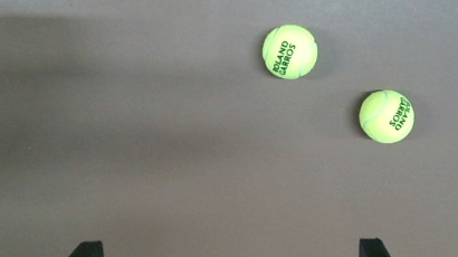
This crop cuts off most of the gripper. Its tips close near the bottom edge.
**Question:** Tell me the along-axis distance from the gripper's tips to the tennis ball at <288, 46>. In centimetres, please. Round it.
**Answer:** 36 centimetres more.

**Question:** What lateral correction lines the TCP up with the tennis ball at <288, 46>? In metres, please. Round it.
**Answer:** Something like 0.05 metres right.

